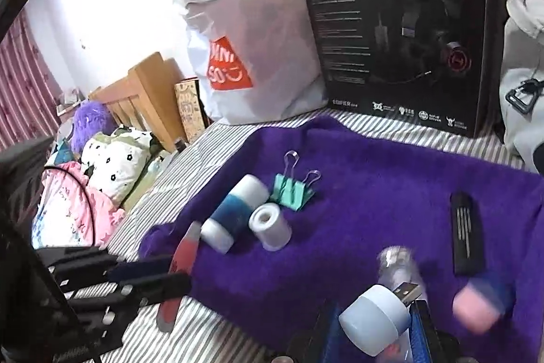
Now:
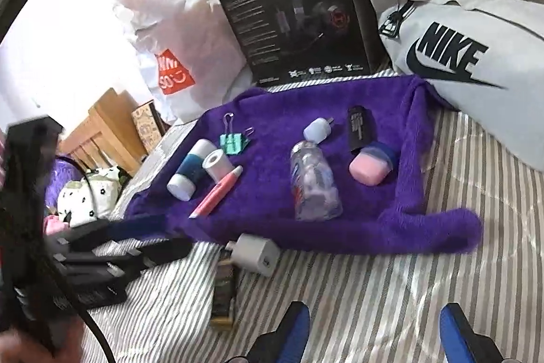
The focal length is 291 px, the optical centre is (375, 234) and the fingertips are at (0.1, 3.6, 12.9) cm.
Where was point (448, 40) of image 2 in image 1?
out of view
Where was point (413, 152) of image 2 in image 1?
[532, 302]
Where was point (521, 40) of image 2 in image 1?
out of view
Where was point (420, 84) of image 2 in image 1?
out of view
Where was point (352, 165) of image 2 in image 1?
[456, 302]
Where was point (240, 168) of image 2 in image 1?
[299, 235]
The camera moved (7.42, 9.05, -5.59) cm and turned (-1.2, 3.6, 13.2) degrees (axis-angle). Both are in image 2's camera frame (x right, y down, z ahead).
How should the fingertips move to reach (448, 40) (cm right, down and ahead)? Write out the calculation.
Match in image 1: out of view, so can't triangulate
Estimated depth ≈ 22.7 cm
Right of the camera ≈ 7.0 cm
Down from the camera ≈ -18.5 cm
Offset = (right, down, depth) − fingertips = (7.0, -18.5, 22.7) − (0.1, 3.6, 12.9) = (6.9, -22.1, 9.8) cm
Is that point where the fingertips would close? no
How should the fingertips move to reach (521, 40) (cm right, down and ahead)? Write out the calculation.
Match in image 1: out of view, so can't triangulate
Estimated depth ≈ 16.7 cm
Right of the camera ≈ 11.3 cm
Down from the camera ≈ -14.9 cm
Offset = (right, down, depth) − fingertips = (11.3, -14.9, 16.7) − (0.1, 3.6, 12.9) = (11.2, -18.5, 3.8) cm
Is that point where the fingertips would close? no
